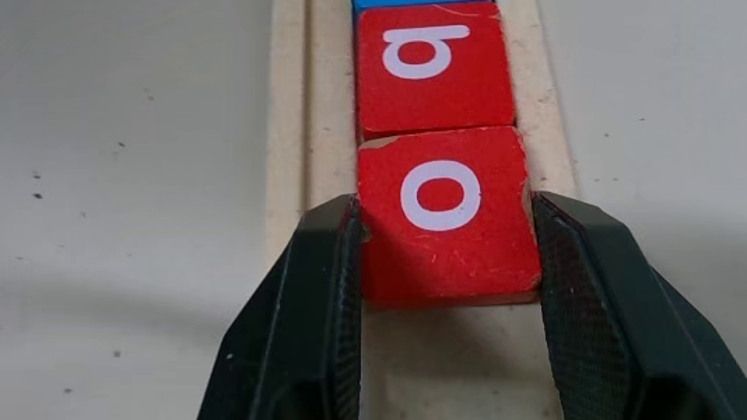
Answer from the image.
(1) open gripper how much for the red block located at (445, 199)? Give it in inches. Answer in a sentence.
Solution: For the red block located at (445, 199), the width is 1.1 in.
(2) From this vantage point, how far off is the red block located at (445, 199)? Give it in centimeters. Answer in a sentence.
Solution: The red block located at (445, 199) appears at a camera distance of 9.3 cm.
